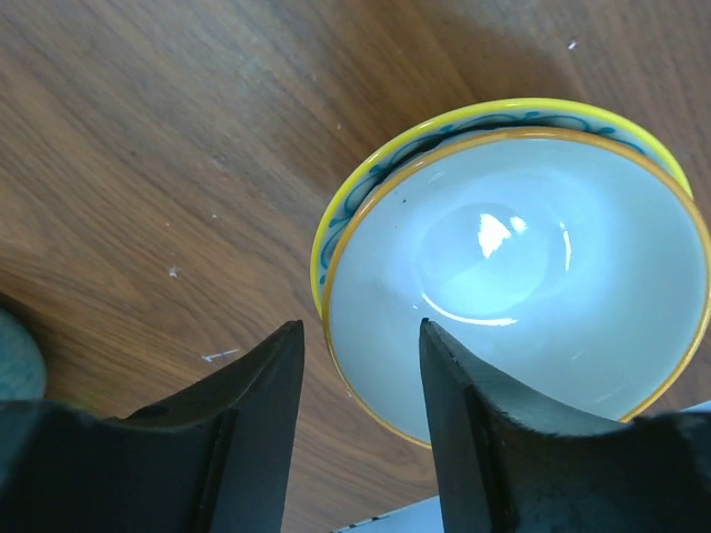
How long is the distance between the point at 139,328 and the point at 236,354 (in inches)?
2.13

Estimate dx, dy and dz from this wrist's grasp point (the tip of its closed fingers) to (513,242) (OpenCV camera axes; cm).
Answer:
(5.5, -2.9, 0.7)

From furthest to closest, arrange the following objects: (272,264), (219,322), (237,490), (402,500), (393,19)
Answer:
(402,500) > (219,322) > (272,264) > (393,19) > (237,490)

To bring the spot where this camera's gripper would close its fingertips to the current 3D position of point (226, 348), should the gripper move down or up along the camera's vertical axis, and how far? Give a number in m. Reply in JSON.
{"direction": "down", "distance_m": 0.025}

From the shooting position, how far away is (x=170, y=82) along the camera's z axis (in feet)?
0.520

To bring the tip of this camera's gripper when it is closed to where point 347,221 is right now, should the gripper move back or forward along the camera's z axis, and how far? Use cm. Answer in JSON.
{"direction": "back", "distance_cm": 2.3}

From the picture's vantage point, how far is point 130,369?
0.262 meters

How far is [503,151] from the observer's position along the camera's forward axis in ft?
0.358

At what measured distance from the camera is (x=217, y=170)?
18.0cm

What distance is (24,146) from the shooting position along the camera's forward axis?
17.4 centimetres

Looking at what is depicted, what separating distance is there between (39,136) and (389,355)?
0.162 meters

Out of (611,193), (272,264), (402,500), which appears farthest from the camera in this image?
(402,500)

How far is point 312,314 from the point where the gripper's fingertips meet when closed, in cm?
8.7

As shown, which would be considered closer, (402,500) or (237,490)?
(237,490)

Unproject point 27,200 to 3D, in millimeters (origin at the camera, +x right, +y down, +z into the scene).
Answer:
(-148, -32, 190)

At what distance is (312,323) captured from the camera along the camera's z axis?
23.7 centimetres

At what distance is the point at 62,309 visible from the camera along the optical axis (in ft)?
0.758

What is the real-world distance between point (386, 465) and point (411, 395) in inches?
8.20

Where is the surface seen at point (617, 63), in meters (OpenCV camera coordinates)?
(0.089, -0.074, 0.153)

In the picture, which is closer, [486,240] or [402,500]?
[486,240]

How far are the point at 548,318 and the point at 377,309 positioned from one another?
0.063 metres

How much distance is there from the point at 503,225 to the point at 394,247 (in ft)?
0.131

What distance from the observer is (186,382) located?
0.270 metres

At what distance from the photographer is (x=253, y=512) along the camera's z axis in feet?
0.275

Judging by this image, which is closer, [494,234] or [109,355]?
[494,234]

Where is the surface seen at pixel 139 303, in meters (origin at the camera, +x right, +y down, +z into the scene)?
(-0.118, 0.016, 0.228)
